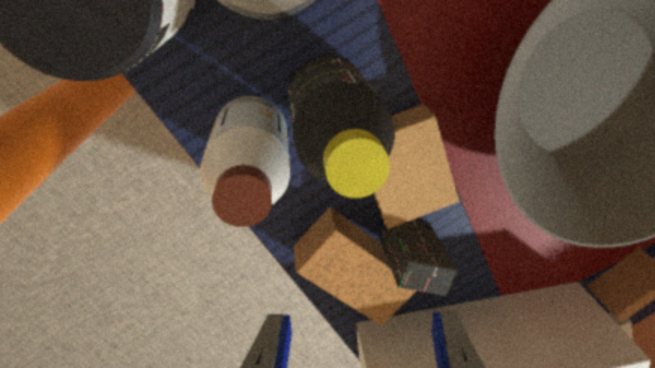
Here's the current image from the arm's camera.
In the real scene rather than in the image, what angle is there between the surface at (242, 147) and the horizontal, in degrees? 61 deg.
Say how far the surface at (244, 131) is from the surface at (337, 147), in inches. 3.1 inches.
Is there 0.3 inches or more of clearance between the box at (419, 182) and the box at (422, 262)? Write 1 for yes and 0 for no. 0
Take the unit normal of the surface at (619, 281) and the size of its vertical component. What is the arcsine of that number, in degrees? 0 deg.
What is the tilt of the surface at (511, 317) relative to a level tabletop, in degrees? 90 deg.
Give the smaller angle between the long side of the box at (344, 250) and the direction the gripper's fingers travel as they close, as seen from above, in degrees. 43 deg.
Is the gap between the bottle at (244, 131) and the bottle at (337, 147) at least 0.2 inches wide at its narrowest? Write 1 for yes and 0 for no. 1
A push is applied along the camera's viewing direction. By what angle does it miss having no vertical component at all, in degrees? 64 deg.
